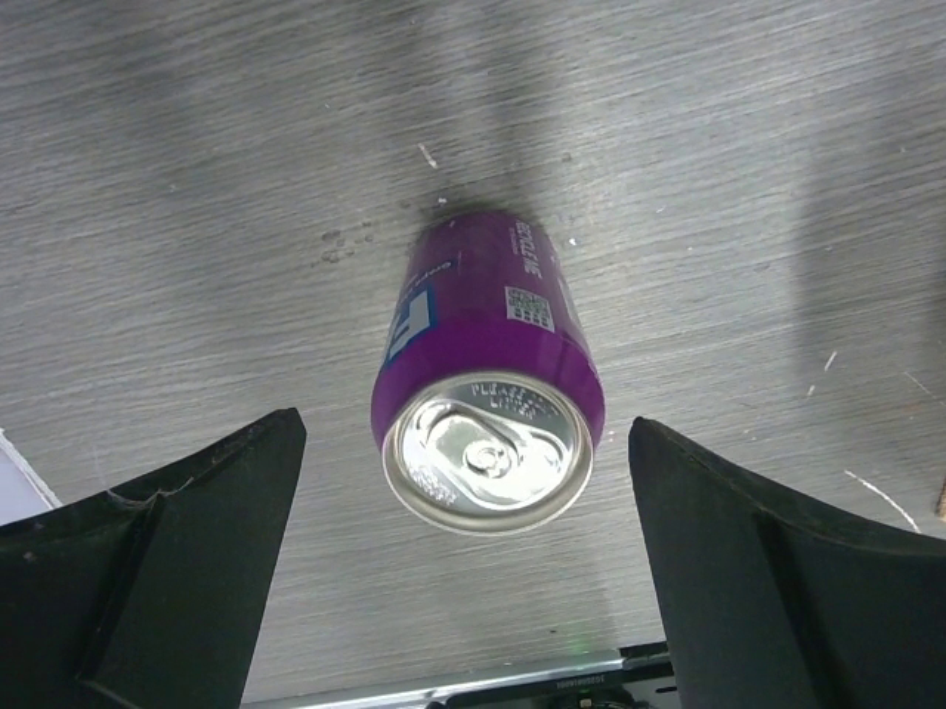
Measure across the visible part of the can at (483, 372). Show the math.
Actual size ≈ 6.1 cm
Endpoints: (386, 346), (603, 405)
Size in the image = √((603 − 386)² + (405 − 346)²) = 225 px
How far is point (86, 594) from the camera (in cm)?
6.7
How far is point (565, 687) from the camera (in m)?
0.394
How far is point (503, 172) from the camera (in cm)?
22.2
